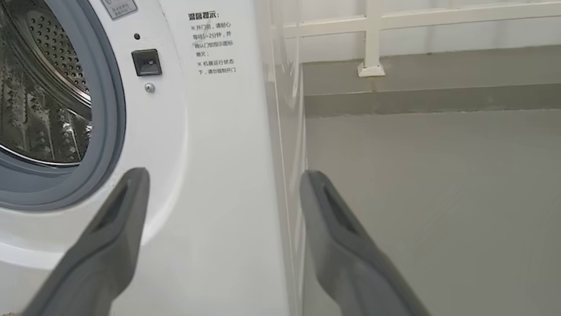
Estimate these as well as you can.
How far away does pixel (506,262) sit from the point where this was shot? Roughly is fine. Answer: I'd say 68cm.
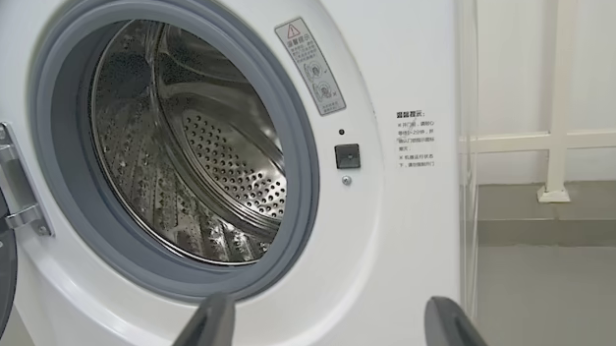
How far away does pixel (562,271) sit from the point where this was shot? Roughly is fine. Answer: I'd say 101cm.
